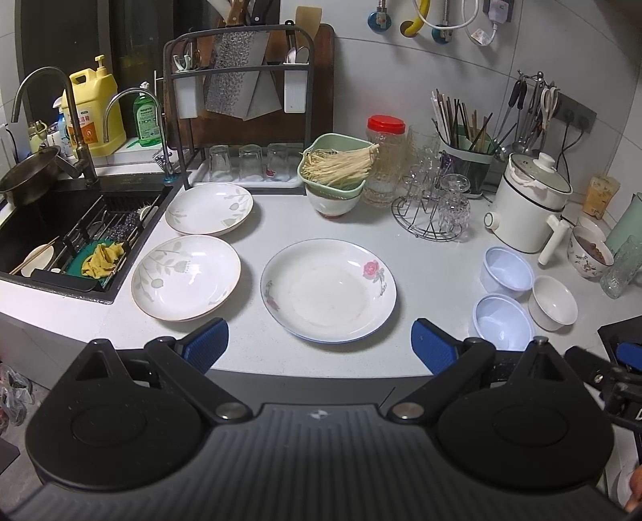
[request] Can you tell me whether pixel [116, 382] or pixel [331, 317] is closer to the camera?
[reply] pixel [116, 382]
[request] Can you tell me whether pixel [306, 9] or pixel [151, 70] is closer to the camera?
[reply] pixel [306, 9]
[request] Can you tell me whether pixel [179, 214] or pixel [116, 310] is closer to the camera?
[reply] pixel [116, 310]
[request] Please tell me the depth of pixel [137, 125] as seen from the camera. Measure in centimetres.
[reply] 72.9 cm
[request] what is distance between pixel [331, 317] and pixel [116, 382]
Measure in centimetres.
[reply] 38.6 cm
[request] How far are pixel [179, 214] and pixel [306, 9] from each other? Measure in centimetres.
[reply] 50.3 cm
